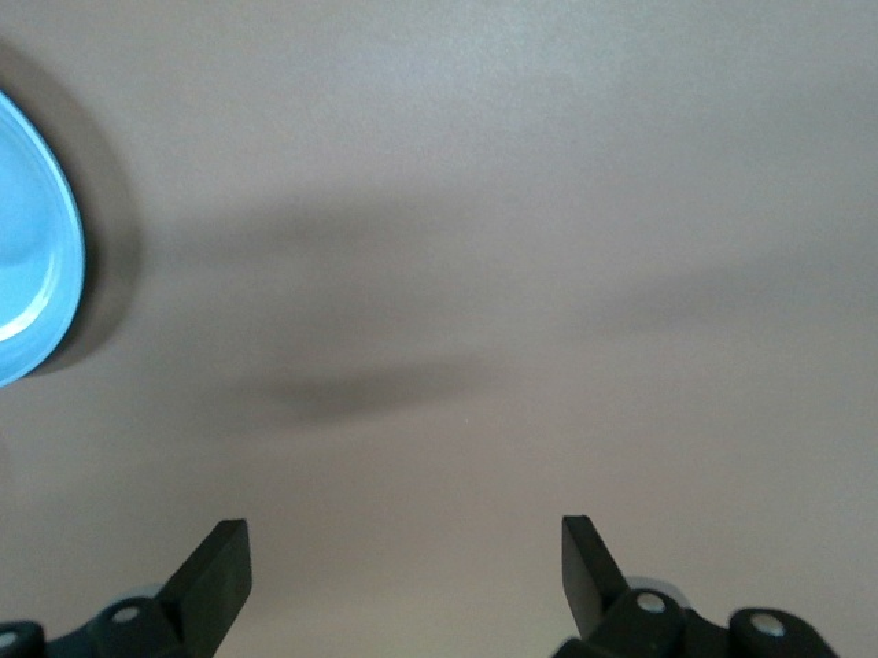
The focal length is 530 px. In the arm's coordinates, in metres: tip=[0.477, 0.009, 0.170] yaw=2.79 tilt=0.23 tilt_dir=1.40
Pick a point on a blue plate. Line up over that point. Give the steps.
Blue plate: at (41, 229)
Spot straight below the gripper: (409, 332)
Error right in the image ≈ -0.198 m
Error up in the image ≈ 0.069 m
Image right, in the arm's axes = (cos(yaw), sin(yaw)) = (cos(2.79), sin(2.79)) = (-0.939, 0.344)
Image up, in the arm's axes = (-sin(yaw), cos(yaw)) = (-0.344, -0.939)
Move = error right × image right + error up × image up = -0.198 × (-0.939, 0.344) + 0.069 × (-0.344, -0.939) = (0.162, -0.133) m
Goal = tip + move = (0.477, 0.009) + (0.162, -0.133) = (0.639, -0.124) m
Length of the move = √(0.162² + (-0.133)²) = 0.210 m
Lined up already (within 0.02 m)? 0.210 ≥ 0.02, so no
